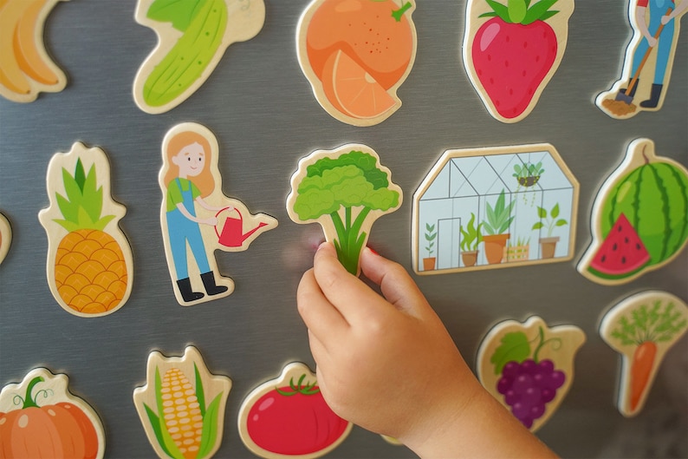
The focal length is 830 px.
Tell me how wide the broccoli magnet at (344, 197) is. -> about 5.0cm
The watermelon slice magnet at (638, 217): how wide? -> about 4.6cm
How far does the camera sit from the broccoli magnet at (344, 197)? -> about 36.3cm
